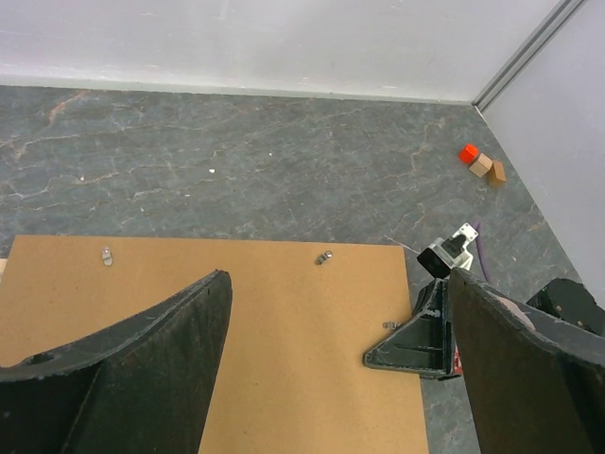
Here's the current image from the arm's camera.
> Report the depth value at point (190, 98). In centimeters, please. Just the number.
64.5
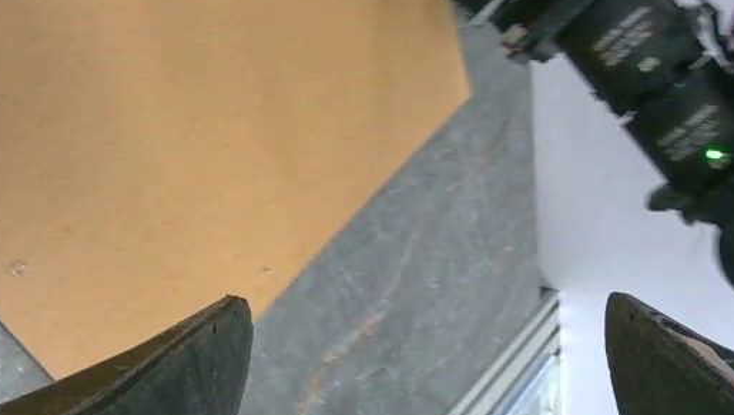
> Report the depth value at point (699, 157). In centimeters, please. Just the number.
28.3
